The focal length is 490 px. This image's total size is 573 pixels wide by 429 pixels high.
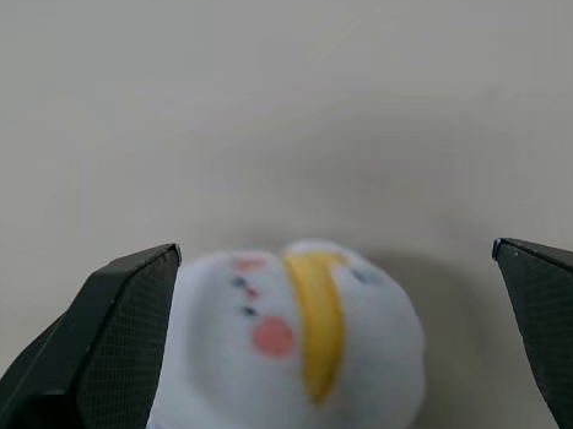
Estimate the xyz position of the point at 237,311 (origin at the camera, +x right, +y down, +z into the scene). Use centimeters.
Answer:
(-1.2, 2.4, 11.8)

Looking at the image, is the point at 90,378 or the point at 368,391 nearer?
the point at 90,378

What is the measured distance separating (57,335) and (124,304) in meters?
0.011

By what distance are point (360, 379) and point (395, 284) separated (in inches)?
1.07

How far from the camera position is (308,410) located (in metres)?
0.114

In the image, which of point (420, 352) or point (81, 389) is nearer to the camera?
point (81, 389)

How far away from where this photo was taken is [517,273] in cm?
9.8

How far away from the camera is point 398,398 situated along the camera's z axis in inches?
4.69

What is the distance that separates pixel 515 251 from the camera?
3.88 inches

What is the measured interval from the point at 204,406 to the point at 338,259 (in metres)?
0.050

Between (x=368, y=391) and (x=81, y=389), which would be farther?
(x=368, y=391)

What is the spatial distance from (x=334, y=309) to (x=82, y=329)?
67 millimetres

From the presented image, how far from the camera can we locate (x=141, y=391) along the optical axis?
80mm

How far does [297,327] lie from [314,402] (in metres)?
0.018

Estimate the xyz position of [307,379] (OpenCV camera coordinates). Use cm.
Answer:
(0.5, 3.9, 11.4)

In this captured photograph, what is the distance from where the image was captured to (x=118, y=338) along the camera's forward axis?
70 mm

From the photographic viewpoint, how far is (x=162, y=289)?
0.311 feet

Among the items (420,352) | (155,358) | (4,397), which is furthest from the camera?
(420,352)

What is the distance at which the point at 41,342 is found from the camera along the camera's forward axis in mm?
66

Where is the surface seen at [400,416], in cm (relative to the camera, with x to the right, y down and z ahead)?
(2.8, 5.0, 11.9)

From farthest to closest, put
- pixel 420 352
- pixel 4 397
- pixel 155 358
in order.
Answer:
pixel 420 352
pixel 155 358
pixel 4 397

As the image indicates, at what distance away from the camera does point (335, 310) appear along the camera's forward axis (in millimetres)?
120
